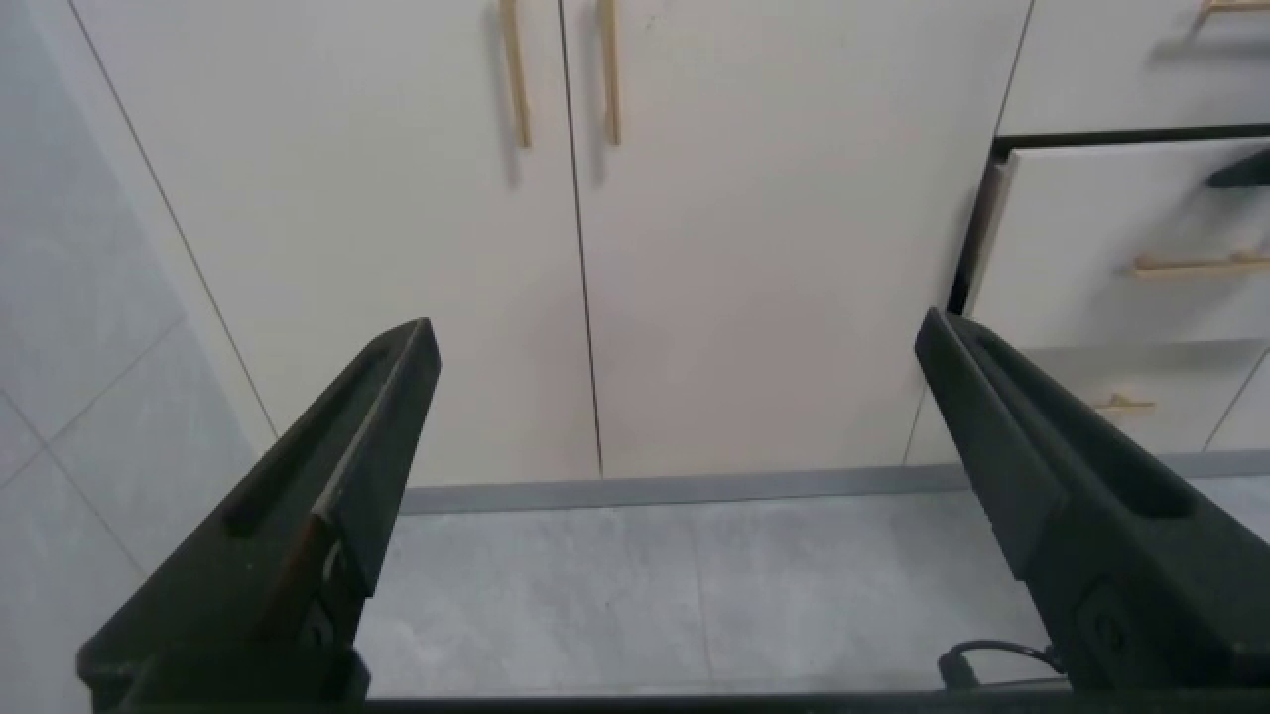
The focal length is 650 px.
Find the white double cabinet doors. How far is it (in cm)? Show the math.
Pixel: (755, 237)
Edges: (187, 242), (959, 242)
Apparent size = 959 - 187 = 772 px
Actual size: about 77.6 cm
Depth = focal length * actual size / apparent size = 650 * 77.6 / 772 = 65.3 cm
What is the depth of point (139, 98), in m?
0.539
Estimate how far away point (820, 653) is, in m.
0.792
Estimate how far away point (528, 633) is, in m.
0.822
